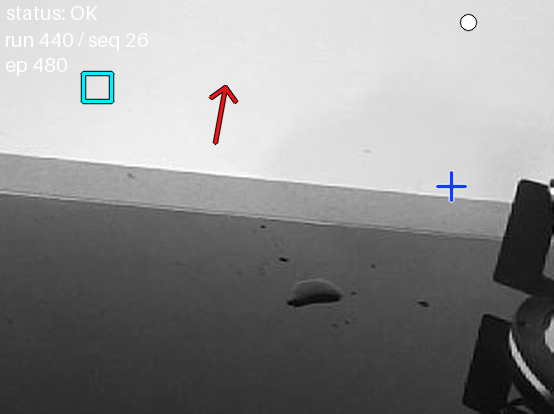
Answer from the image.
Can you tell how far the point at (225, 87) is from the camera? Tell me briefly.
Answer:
Its depth is about 21.9 inches.
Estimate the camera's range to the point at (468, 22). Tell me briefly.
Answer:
Roughly 22.2 inches from the viewpoint.
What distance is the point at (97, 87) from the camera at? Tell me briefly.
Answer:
About 21.4 inches from the camera.
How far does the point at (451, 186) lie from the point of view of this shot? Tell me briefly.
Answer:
I'd estimate 23.6 inches.
